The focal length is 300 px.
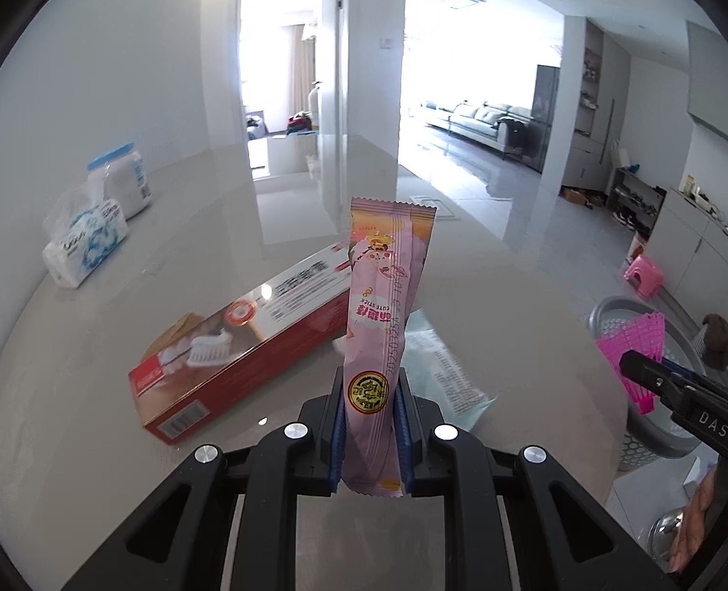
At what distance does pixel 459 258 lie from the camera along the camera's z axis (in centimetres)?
33.7

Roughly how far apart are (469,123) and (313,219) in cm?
531.0

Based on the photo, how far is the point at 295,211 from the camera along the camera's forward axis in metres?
0.43

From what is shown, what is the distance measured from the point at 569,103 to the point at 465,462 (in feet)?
12.64

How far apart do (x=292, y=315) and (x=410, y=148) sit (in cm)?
432.1

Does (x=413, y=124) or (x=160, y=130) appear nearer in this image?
(x=160, y=130)

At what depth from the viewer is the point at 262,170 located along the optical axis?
63.0cm

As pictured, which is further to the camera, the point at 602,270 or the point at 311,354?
the point at 602,270

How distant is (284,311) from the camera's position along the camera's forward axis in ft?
0.67

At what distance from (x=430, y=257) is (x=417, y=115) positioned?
21.943ft

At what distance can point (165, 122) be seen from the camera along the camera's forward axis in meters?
1.35

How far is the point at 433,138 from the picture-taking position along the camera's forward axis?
4.65m

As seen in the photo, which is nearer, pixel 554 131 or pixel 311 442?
pixel 311 442

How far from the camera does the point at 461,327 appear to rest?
252 mm

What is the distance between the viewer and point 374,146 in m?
0.79

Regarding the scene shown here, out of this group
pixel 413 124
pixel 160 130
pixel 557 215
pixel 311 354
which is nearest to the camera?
pixel 311 354

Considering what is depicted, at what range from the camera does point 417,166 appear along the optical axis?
3.20 m

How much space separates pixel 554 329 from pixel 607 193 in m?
4.38

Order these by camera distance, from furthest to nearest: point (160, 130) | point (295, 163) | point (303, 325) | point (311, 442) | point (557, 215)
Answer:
point (557, 215)
point (160, 130)
point (295, 163)
point (303, 325)
point (311, 442)

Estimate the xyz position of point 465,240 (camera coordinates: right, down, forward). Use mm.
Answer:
(134, -73, 368)

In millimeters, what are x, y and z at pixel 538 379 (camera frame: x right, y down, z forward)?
(146, 69, 207)

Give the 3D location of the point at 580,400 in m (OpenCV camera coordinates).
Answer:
(0.182, 0.087, 0.186)

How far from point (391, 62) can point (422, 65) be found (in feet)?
14.12
